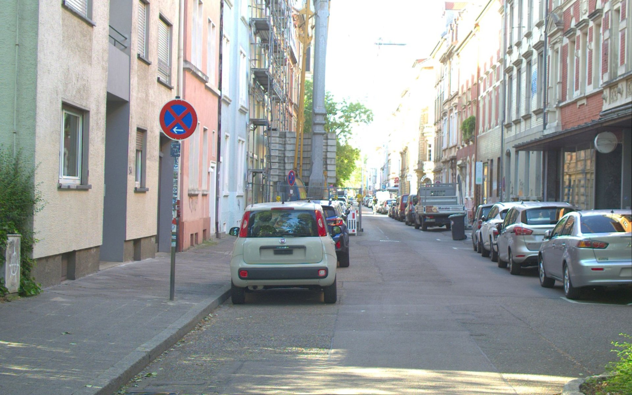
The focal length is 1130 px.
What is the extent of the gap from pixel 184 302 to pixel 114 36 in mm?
6460

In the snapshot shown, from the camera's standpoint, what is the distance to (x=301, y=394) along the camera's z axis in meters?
9.25

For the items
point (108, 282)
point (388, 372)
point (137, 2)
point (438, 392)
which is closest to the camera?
point (438, 392)

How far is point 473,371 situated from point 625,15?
79.4 feet

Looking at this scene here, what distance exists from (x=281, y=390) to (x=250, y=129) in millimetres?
34561

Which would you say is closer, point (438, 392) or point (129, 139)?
point (438, 392)

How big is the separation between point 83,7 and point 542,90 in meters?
32.1

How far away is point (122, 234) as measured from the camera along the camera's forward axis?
74.7 feet

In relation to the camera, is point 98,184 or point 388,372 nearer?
point 388,372

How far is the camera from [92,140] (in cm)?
1913

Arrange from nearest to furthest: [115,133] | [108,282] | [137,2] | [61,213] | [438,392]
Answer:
[438,392] < [61,213] < [108,282] < [115,133] < [137,2]

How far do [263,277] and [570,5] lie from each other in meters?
28.7

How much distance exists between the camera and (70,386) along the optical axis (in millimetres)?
8779

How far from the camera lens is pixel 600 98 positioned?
118 feet

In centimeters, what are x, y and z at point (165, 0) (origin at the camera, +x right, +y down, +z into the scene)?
(-333, -431, 2541)

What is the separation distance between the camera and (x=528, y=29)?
51.7m

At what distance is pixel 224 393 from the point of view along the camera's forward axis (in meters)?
9.39

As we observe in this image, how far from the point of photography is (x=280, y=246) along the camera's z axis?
55.0ft

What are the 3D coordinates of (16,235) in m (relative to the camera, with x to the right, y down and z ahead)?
(-3.87, 0.54, 14.66)

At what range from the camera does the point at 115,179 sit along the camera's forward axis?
22.7m

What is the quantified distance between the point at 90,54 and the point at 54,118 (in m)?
2.45

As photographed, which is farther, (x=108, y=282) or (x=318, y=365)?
(x=108, y=282)

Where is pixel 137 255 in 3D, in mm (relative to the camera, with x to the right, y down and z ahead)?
(-3607, 1269, 23051)
